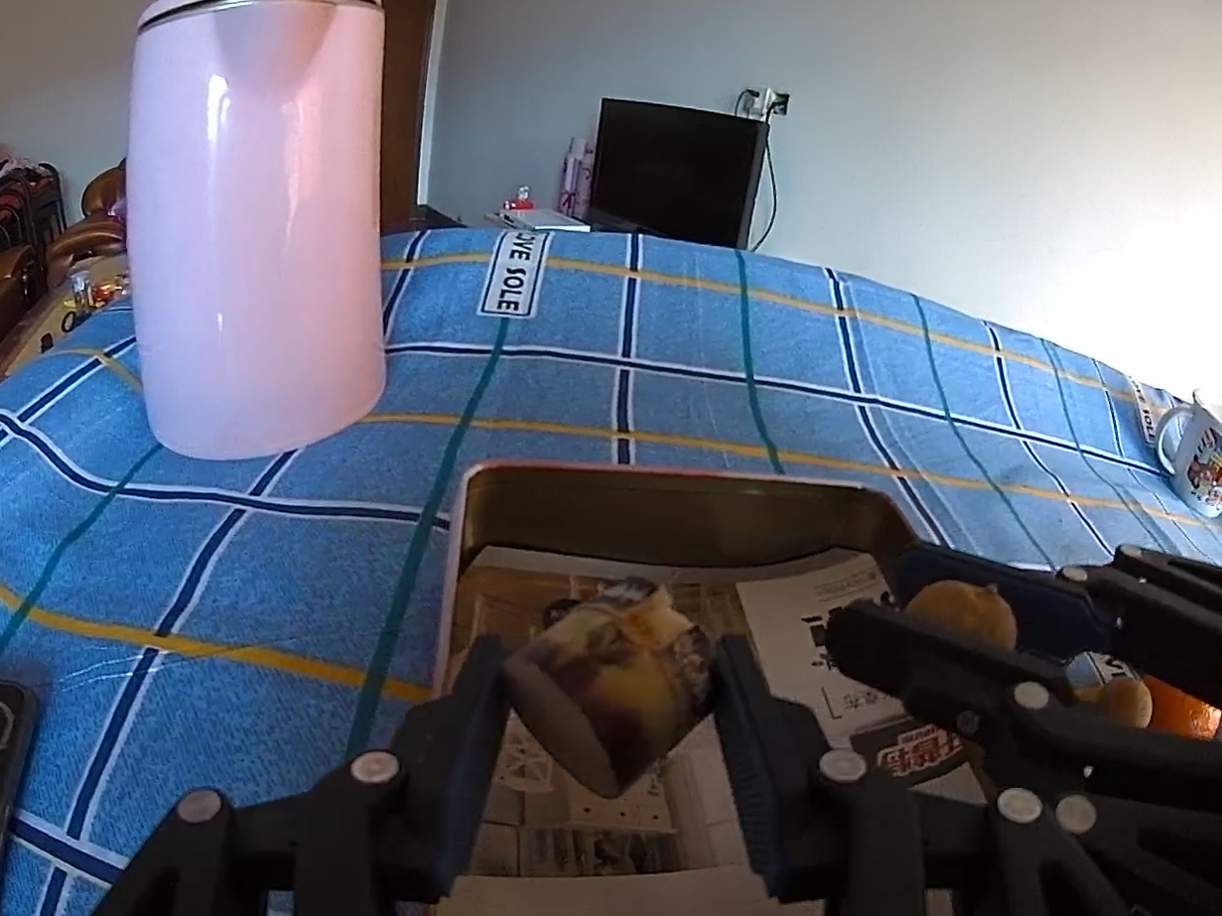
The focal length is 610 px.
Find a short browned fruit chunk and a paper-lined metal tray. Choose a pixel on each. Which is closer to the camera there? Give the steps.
Short browned fruit chunk: at (617, 704), depth ≈ 9.3 cm
Paper-lined metal tray: at (677, 500), depth ≈ 20.5 cm
Depths: 9.3 < 20.5
Closer: short browned fruit chunk
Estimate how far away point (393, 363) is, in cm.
33.4
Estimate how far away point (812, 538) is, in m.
0.218
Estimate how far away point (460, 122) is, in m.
3.198
